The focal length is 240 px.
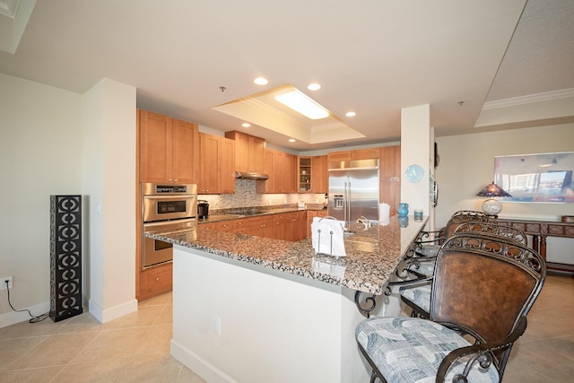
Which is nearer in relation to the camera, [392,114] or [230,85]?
[230,85]

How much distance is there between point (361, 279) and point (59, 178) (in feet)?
10.9

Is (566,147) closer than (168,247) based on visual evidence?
No

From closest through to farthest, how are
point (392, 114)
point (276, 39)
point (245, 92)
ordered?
point (276, 39) → point (245, 92) → point (392, 114)

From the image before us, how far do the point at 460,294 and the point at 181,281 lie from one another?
1.77 meters

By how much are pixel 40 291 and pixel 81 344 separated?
1.03 metres

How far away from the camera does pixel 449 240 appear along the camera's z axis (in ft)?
4.31

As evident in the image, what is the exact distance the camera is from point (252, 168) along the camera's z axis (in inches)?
189

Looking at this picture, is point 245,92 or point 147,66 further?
point 245,92

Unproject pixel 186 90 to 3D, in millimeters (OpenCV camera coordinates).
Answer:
(-1120, -1135, 2691)

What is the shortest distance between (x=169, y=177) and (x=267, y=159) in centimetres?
246

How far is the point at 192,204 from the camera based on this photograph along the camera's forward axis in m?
3.36

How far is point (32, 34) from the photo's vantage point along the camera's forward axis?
1744 mm

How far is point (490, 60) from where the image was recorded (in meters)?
2.05

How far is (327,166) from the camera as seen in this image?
5867 millimetres

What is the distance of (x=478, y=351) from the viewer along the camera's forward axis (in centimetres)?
77

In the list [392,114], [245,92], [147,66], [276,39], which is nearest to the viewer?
[276,39]

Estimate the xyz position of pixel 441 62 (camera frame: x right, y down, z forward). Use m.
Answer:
(1.34, -1.12, 2.09)

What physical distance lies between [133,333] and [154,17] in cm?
261

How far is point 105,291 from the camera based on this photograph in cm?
243

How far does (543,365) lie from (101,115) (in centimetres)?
449

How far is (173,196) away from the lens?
3.13 metres

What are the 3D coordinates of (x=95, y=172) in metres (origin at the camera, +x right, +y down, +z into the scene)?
(-2.04, -0.20, 2.56)
